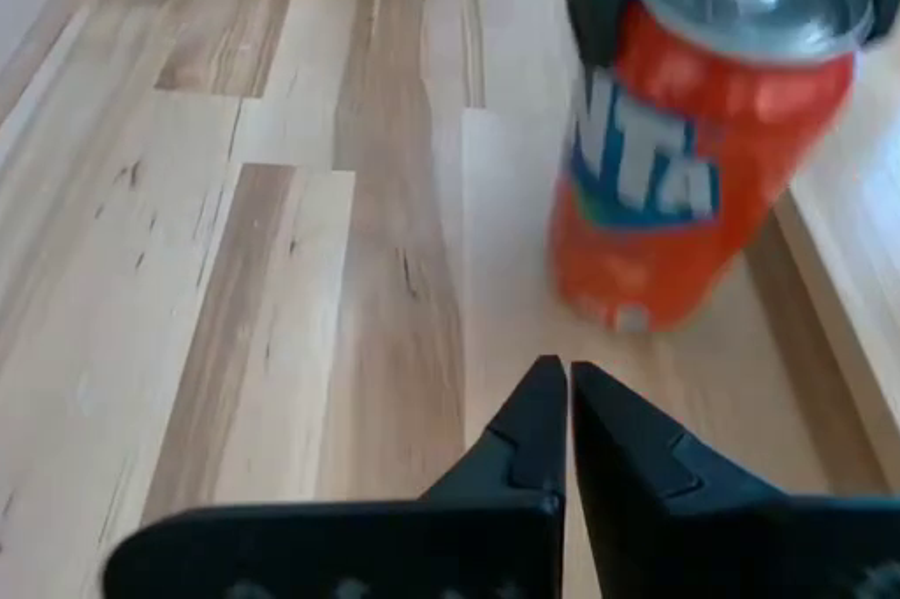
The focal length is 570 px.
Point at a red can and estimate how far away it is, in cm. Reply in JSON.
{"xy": [712, 106], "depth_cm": 12.2}
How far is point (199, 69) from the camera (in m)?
0.253
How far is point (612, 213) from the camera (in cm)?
15.7
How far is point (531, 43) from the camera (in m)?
0.311
